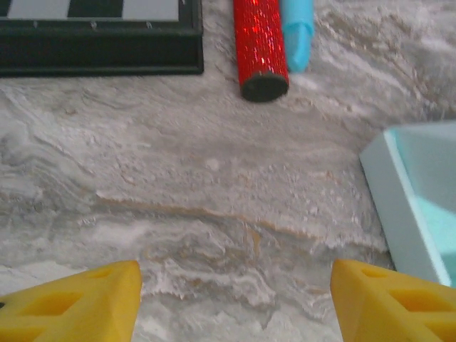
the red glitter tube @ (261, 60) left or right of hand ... Right
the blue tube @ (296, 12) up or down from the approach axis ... Up
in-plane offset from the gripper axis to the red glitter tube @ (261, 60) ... Right 2.0 cm and up 5.6 cm
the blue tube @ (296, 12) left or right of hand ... Right
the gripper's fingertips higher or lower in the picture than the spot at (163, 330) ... Higher
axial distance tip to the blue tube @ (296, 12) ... 20.8 cm
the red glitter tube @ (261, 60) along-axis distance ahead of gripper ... 15.6 cm
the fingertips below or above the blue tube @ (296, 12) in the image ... Below
